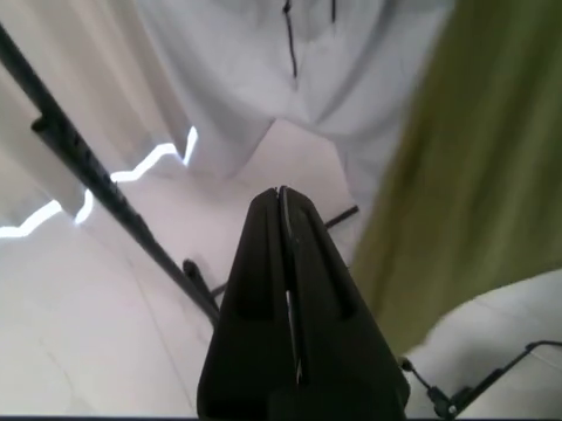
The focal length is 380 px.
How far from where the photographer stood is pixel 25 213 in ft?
3.83

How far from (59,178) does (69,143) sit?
2.856 feet

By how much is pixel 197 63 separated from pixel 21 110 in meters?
0.71

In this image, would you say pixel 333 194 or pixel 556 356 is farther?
pixel 333 194

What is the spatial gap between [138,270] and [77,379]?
328 millimetres

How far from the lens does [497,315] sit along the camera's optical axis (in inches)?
37.39

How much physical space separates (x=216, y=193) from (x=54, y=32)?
62.7cm

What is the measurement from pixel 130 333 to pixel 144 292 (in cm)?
11.9

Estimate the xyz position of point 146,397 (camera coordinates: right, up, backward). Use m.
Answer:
(-0.333, -0.465, -0.912)

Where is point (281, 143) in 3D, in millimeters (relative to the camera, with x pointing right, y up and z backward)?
(-1, 234, -1337)

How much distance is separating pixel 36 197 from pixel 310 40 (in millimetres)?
1081

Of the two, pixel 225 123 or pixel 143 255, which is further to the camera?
pixel 143 255

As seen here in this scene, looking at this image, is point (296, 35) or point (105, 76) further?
point (105, 76)

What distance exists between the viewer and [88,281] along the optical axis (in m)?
1.10

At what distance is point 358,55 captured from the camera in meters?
0.46

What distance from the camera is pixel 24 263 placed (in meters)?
1.15

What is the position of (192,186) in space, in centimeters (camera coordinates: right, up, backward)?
(-30.0, 8.1, -126.8)

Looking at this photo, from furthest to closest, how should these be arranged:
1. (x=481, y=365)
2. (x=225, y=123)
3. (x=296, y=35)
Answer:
(x=481, y=365), (x=225, y=123), (x=296, y=35)

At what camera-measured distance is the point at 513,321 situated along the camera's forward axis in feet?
3.08

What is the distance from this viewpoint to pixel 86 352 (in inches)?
38.74

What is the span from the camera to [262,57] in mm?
502

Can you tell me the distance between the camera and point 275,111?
1.837ft

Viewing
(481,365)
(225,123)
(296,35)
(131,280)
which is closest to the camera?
(296,35)
